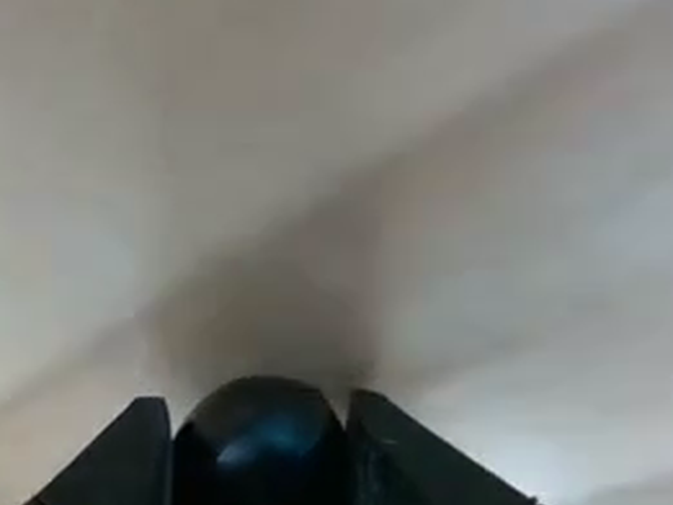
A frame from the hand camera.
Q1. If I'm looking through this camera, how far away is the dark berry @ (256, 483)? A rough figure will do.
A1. 9 centimeters.

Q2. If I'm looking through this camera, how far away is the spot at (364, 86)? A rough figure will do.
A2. 8 centimeters.

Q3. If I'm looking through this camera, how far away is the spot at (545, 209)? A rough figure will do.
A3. 9 centimeters.

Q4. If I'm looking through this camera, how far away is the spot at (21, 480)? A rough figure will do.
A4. 11 centimeters.

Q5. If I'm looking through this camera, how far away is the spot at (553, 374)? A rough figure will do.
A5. 10 centimeters.

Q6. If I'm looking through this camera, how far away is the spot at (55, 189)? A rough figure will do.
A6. 8 centimeters.

